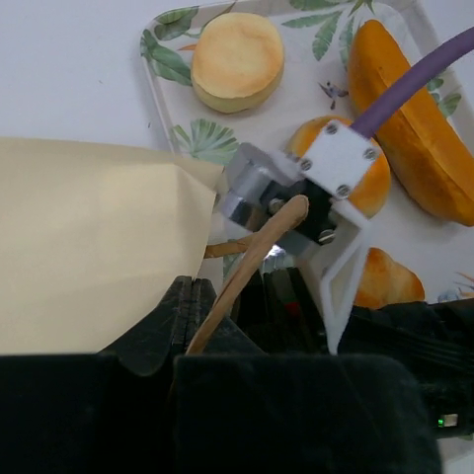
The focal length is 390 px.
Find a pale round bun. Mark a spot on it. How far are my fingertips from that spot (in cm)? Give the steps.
Where the fingertips would meet: pixel (192, 284), depth ≈ 14.9 cm
Pale round bun: pixel (239, 51), depth ≈ 31.4 cm
Forward = object depth - fingertip depth = 31.4 - 14.9 = 16.5 cm
Right of the fingertips ≈ 3.1 cm
Down from the fingertips ≈ -17.2 cm
Straight-line distance = √(forward² + right² + down²) = √(16.5² + 3.1² + (-17.2)²) = 24.0 cm
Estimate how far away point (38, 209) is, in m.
0.267
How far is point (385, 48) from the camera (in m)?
0.327
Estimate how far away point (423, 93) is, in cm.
32.5
